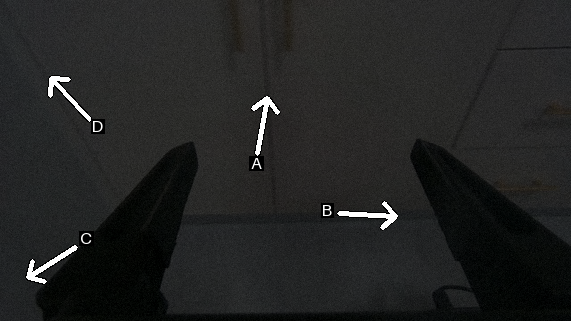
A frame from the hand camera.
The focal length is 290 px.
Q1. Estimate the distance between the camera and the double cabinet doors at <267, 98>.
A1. 0.521 m

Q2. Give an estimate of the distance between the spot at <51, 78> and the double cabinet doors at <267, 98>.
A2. 0.372 m

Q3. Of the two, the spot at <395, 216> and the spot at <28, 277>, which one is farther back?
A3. the spot at <395, 216>

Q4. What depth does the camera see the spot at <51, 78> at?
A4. 0.490 m

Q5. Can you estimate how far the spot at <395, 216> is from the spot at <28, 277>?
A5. 0.830 m

